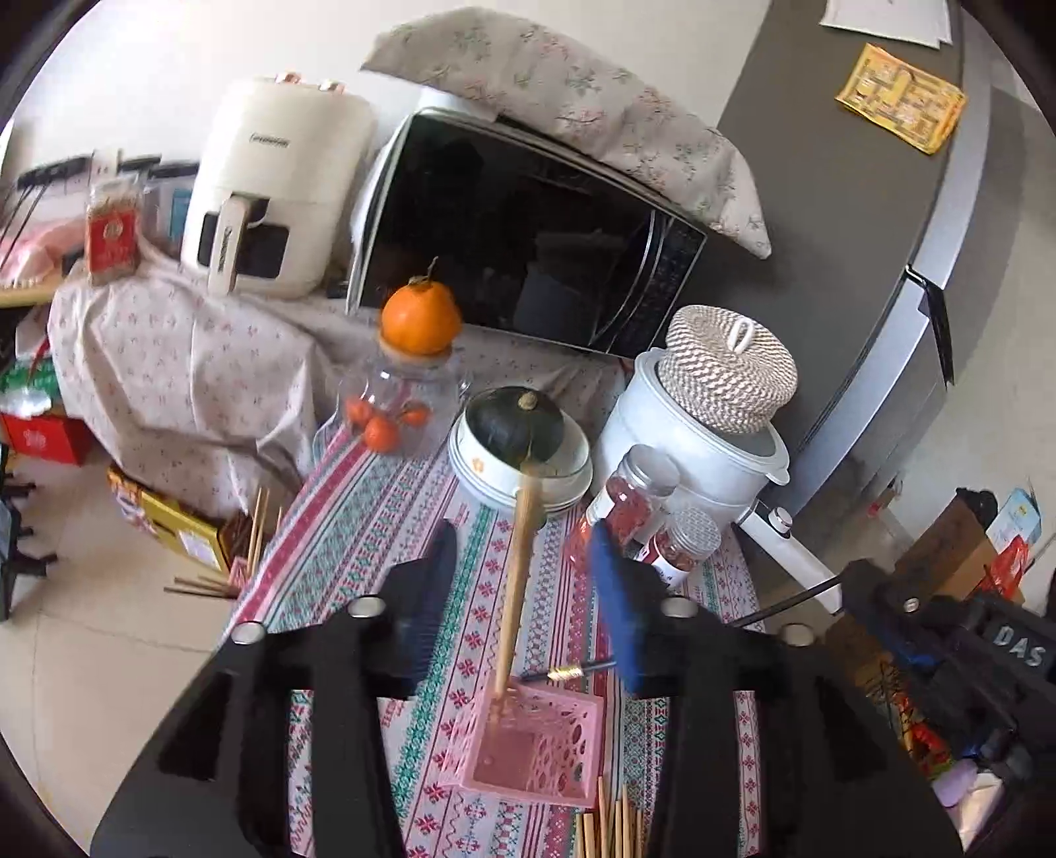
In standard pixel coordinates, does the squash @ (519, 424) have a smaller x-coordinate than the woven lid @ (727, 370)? yes
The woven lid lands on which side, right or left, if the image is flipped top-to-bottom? right
